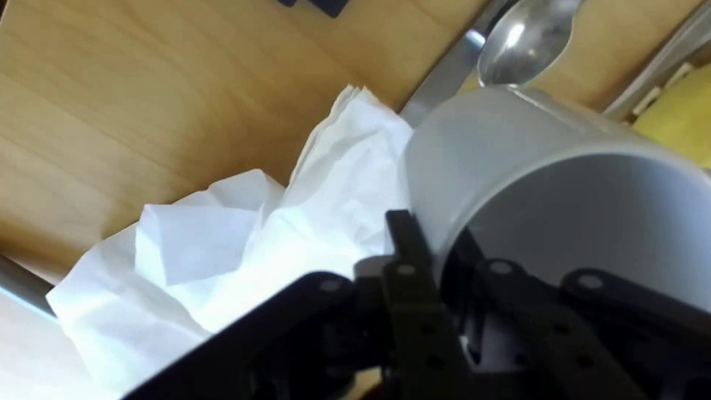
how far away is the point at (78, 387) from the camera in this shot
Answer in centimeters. 43.8
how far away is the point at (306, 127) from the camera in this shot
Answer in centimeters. 34.0
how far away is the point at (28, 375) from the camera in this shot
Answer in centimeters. 43.3
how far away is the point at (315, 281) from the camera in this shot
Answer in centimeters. 12.0
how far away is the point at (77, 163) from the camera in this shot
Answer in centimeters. 35.1
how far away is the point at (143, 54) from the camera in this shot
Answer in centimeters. 32.0
